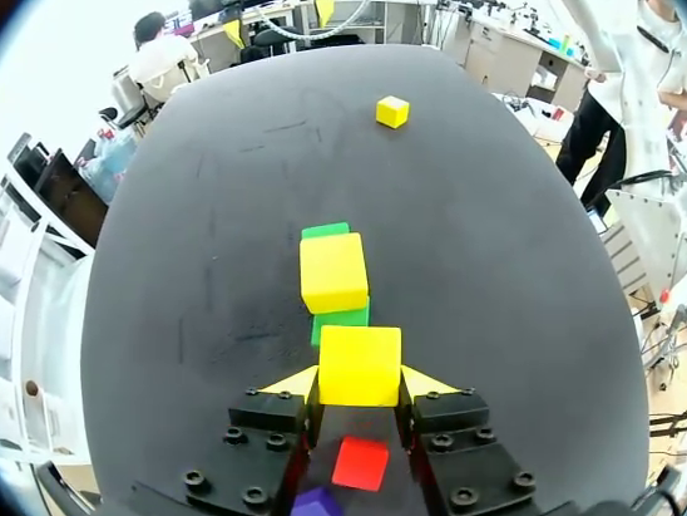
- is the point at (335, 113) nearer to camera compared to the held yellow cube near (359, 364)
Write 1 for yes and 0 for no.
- 0
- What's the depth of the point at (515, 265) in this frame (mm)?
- 215 millimetres.
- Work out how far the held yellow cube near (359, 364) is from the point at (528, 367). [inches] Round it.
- 7 inches.
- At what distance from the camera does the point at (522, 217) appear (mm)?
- 241 millimetres.
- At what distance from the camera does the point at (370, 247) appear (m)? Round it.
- 0.23 metres.
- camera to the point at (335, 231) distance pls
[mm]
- 168 millimetres.
